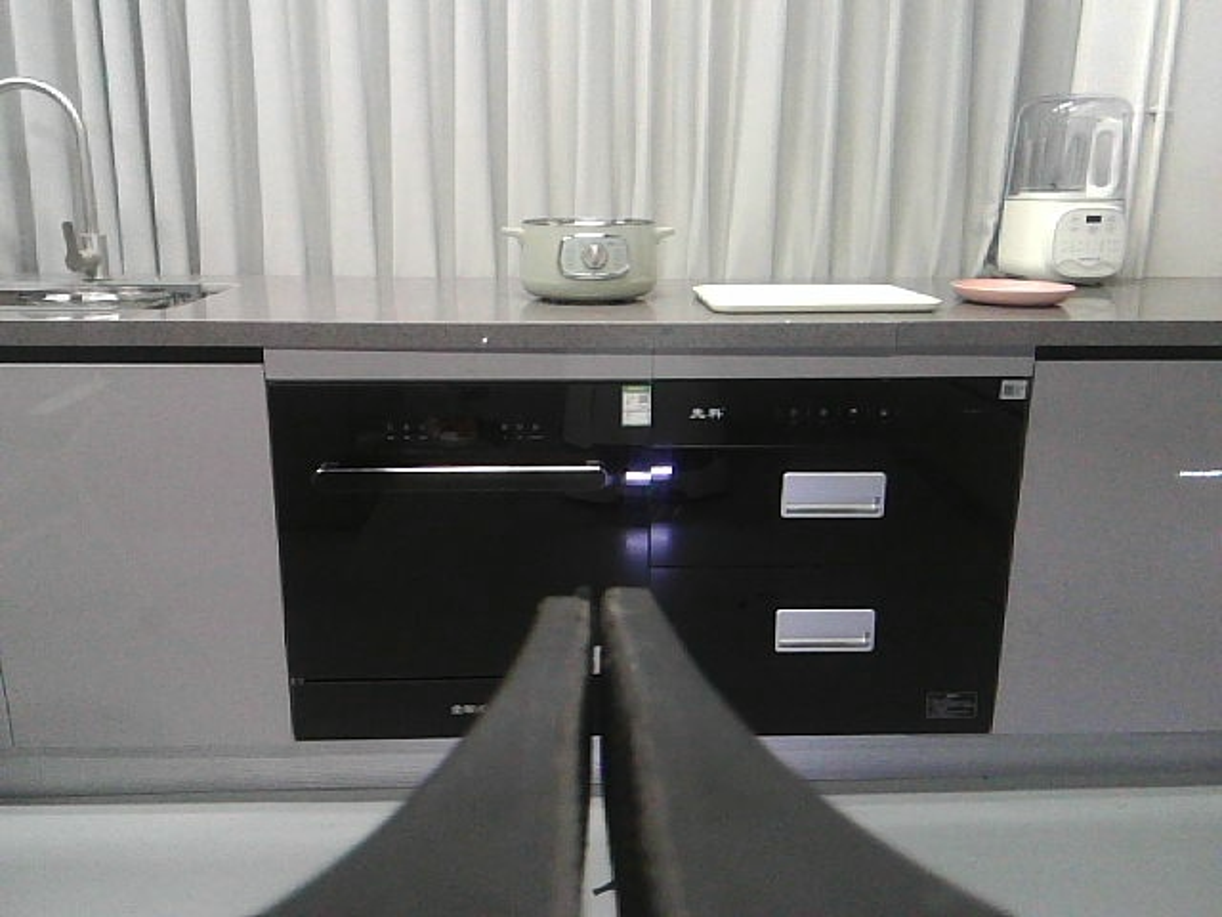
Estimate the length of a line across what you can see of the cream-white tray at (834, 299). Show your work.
Real span ≈ 39.0 cm
Opposite edges: (695, 299), (938, 299)
Span in pixels = 938 - 695 = 243 px
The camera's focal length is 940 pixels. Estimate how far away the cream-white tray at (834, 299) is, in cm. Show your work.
Depth = focal length × real span / span in pixels = 940 × 39.0 / 243 = 150.9 cm
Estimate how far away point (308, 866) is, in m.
1.447
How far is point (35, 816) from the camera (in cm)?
155.9
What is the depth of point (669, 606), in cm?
153.5
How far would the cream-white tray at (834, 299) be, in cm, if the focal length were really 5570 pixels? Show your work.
Depth = focal length × real span / span in pixels = 5570 × 39.0 / 243 = 894.0 cm
